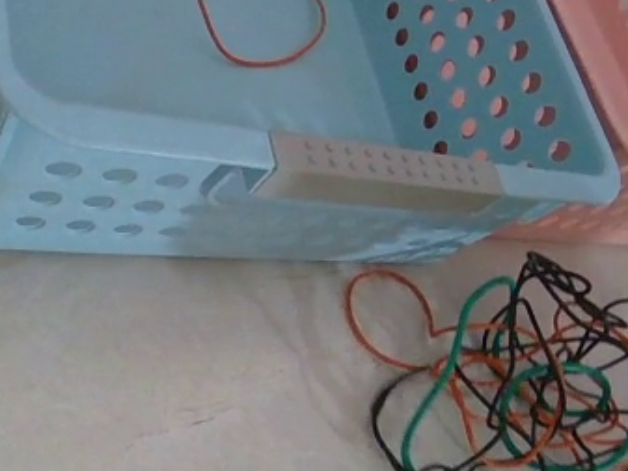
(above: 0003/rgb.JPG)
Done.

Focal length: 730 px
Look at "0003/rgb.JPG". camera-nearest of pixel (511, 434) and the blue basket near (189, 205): The blue basket near (189, 205).
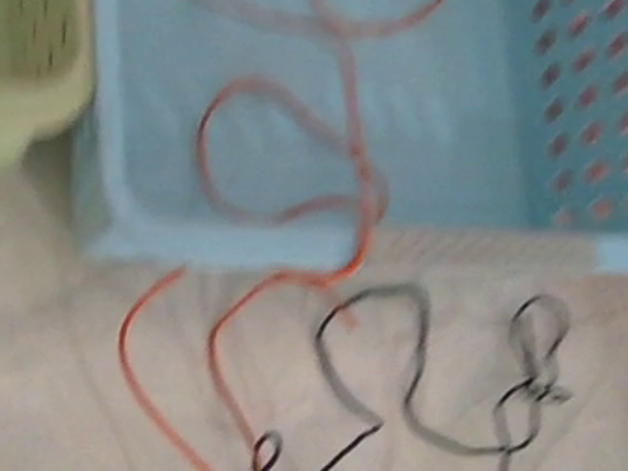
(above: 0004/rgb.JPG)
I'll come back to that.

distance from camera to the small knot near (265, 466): 25 cm.
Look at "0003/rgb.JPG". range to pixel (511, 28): 30 cm.
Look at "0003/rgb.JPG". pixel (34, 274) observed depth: 21 cm.
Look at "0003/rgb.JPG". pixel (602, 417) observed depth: 33 cm.
